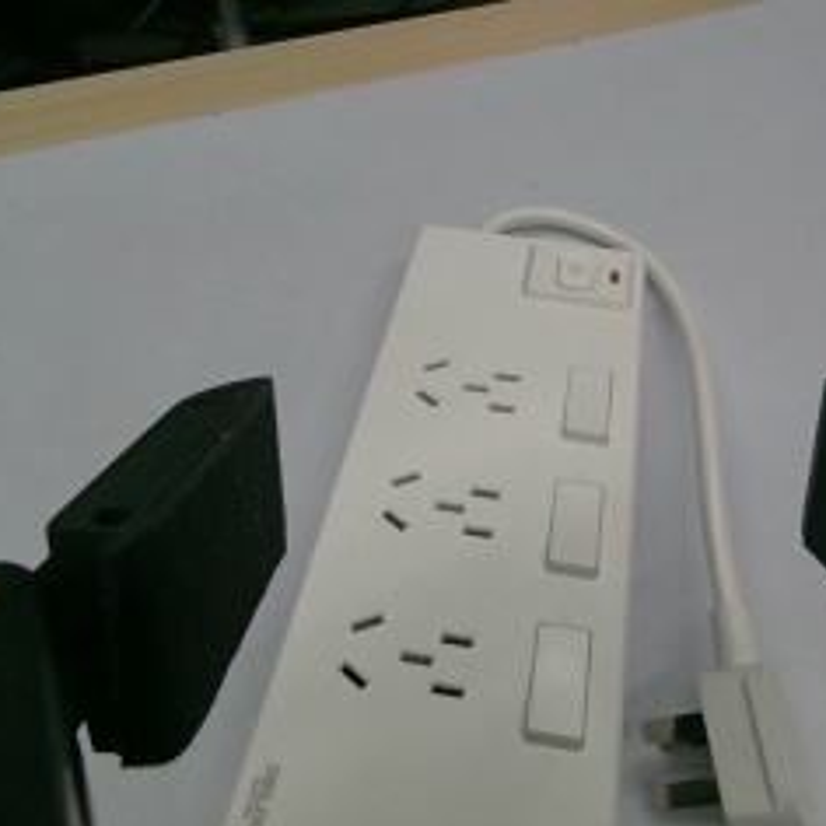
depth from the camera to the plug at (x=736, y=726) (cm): 17.3
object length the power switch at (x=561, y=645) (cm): 2.8
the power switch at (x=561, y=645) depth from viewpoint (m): 0.191
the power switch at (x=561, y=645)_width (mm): 14
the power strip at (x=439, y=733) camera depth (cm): 17.9
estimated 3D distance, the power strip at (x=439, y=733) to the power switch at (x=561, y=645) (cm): 3.6
